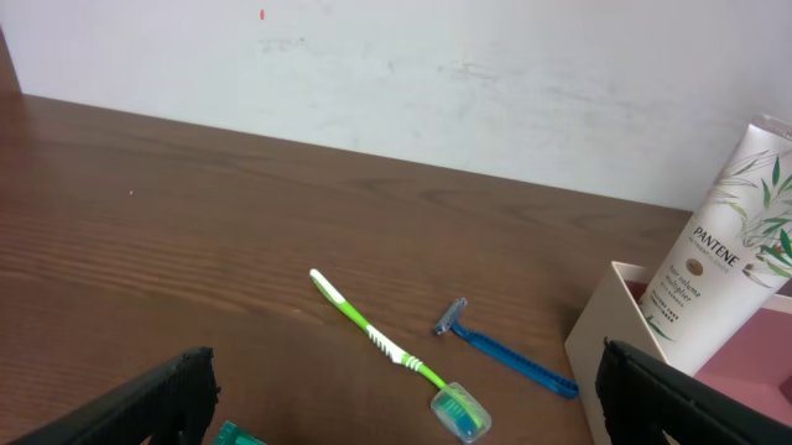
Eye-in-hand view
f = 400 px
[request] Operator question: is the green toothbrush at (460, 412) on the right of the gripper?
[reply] yes
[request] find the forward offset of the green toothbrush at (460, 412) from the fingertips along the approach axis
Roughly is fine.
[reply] 11cm
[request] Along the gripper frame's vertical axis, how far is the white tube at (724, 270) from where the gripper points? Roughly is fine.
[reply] 5cm down
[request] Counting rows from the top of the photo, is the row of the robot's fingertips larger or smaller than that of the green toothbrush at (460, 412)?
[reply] smaller
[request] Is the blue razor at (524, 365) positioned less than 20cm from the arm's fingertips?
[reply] no
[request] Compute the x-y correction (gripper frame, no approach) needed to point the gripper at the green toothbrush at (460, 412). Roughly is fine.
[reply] 4cm to the right, then 15cm down
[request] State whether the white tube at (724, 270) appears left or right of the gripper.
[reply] right
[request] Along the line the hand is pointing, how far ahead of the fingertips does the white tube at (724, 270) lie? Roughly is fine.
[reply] 12cm
